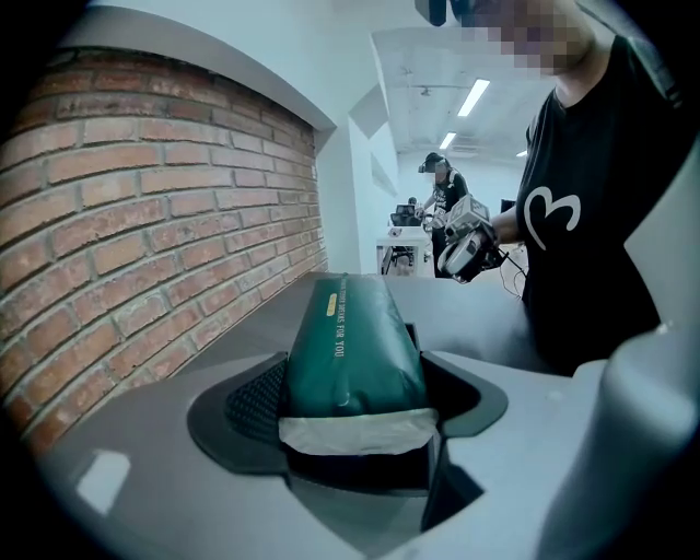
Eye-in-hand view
How far does the surface at (350, 127) lie from the point of view of this shot (millimeters)? Roughly is fine. Return JSON.
=> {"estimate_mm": 624}
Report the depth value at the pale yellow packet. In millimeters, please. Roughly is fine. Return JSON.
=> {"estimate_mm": null}
